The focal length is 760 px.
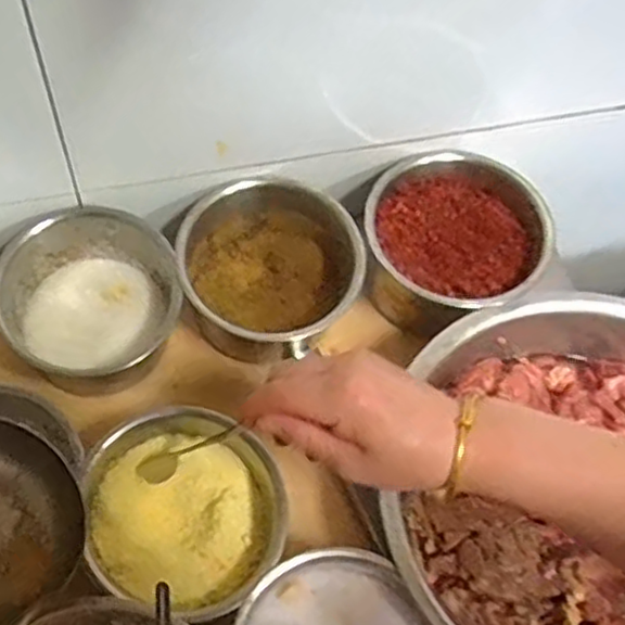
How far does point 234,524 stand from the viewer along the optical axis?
0.51 metres

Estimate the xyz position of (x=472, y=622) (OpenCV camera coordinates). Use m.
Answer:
(0.103, 0.205, 0.513)

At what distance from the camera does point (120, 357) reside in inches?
20.87

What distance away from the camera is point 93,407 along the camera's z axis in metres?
0.59

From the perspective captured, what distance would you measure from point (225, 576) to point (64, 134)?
0.31 meters

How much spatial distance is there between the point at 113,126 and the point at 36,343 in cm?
17.4

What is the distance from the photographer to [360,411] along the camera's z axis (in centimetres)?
38.3

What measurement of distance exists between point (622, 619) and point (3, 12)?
1.772ft

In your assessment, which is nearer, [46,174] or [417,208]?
[46,174]

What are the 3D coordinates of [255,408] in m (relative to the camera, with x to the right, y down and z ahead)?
(-0.031, 0.052, 0.406)

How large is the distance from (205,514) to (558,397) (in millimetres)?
273

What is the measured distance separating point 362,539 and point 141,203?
0.30 m

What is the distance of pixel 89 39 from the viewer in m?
0.44

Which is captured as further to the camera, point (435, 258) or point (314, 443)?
point (435, 258)

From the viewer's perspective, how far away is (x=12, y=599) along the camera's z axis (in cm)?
40.1

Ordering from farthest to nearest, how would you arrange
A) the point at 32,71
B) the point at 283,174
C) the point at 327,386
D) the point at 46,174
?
the point at 283,174 > the point at 46,174 > the point at 32,71 > the point at 327,386

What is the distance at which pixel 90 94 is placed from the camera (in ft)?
1.55

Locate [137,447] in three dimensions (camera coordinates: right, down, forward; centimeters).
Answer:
(-12.3, 9.5, 52.0)

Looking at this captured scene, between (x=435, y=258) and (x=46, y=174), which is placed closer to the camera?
(x=46, y=174)

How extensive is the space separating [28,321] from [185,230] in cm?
14.3

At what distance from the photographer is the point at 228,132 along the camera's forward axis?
0.55 meters

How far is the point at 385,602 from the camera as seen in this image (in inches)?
19.08

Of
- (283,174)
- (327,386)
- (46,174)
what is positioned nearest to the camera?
(327,386)
